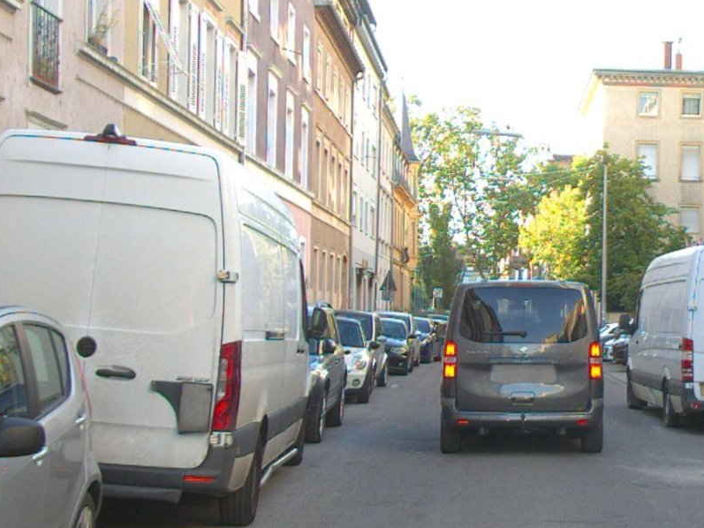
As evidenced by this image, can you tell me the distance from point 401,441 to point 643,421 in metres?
4.96

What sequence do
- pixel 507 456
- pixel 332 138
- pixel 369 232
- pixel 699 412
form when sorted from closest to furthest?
pixel 507 456 < pixel 699 412 < pixel 332 138 < pixel 369 232

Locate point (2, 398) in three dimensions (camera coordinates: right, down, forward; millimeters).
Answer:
(-1605, 599, 6868)

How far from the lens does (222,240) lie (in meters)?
9.62

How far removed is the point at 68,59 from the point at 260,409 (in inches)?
433

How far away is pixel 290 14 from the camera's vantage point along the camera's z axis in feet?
134

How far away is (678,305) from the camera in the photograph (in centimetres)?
2005

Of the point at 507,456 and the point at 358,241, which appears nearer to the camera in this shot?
the point at 507,456

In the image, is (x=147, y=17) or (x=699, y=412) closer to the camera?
(x=699, y=412)

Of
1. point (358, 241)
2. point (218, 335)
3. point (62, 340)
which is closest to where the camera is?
point (62, 340)

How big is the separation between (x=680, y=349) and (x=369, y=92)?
156 ft

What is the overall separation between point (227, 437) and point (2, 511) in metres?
3.04

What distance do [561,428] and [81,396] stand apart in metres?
7.72

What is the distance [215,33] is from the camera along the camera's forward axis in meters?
30.7

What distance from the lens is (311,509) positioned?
38.2 ft

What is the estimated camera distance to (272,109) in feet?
127

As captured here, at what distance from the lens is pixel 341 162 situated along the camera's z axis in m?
54.4

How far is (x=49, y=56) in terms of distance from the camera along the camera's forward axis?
19.8 meters

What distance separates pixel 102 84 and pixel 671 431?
32.2 ft

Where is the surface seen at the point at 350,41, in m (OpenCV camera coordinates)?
(-0.02, -8.53, 58.17)

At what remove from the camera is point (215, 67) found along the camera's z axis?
101ft

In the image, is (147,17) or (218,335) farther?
(147,17)

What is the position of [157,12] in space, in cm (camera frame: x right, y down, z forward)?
(-332, -414, 2554)
